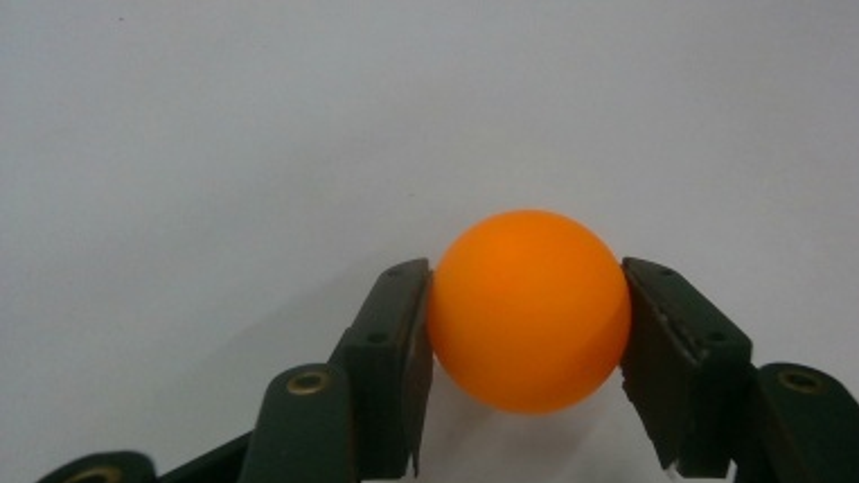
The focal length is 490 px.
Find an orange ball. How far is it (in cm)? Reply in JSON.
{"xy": [528, 299], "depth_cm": 7.0}
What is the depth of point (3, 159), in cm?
14.1
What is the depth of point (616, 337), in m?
0.08
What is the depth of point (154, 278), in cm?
12.9
